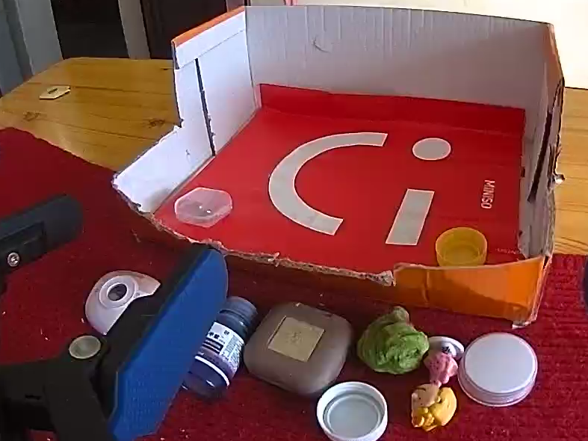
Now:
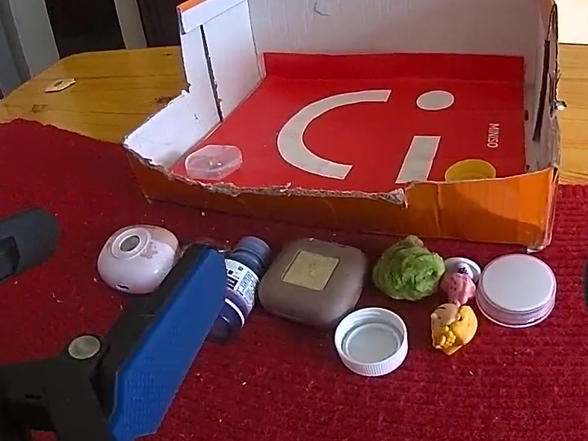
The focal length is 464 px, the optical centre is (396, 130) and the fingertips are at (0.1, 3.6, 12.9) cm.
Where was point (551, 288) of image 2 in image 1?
[532, 370]
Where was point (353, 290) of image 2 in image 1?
[336, 361]
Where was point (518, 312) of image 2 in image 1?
[498, 394]
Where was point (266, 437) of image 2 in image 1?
out of view
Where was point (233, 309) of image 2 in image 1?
[218, 373]
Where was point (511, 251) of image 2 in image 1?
[496, 327]
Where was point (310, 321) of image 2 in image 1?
[294, 390]
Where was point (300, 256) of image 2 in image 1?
[286, 322]
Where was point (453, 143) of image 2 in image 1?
[446, 200]
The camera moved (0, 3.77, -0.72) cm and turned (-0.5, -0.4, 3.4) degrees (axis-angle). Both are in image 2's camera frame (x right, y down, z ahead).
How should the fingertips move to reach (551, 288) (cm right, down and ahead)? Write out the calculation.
Match in image 1: (532, 370)
Lens distortion: too large to triangulate
Depth ≈ 21.5 cm
Right of the camera ≈ 7.8 cm
Down from the camera ≈ 7.9 cm
Offset = (right, down, depth) - fingertips = (7.8, 7.9, 21.5) - (0.1, 3.6, 12.9) = (7.7, 4.3, 8.6) cm
Would the fingertips close on that exact spot? no
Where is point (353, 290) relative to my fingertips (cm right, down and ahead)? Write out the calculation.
Match in image 1: (336, 361)
Lens distortion: too large to triangulate
Depth ≈ 22.5 cm
Right of the camera ≈ -2.2 cm
Down from the camera ≈ 8.1 cm
Offset = (right, down, depth) - fingertips = (-2.2, 8.1, 22.5) - (0.1, 3.6, 12.9) = (-2.3, 4.5, 9.6) cm
Would the fingertips close on that exact spot? no
